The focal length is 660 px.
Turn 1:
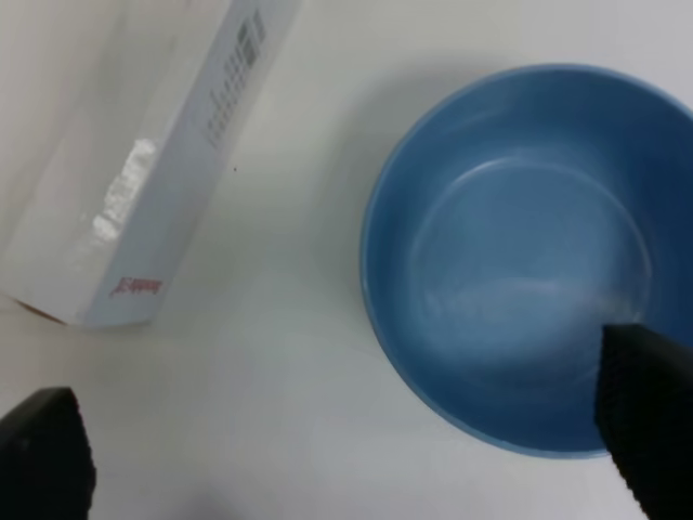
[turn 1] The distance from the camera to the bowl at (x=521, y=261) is 0.25 metres.
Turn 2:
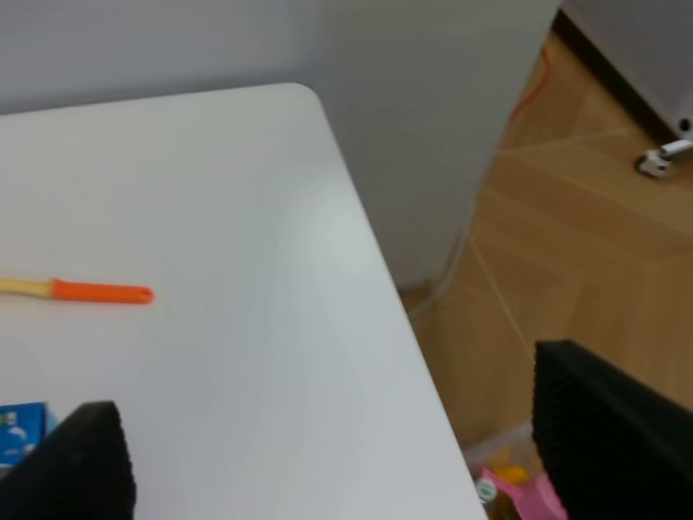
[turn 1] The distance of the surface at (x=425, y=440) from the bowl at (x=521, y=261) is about 0.08 metres.
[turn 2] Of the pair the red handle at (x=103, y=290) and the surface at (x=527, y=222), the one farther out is the surface at (x=527, y=222).
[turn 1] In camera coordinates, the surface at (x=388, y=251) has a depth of 0.24 metres.
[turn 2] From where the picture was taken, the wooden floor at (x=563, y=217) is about 1.71 metres away.
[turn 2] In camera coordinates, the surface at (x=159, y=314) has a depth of 0.56 metres.
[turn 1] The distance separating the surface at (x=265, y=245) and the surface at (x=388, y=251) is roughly 0.05 metres.
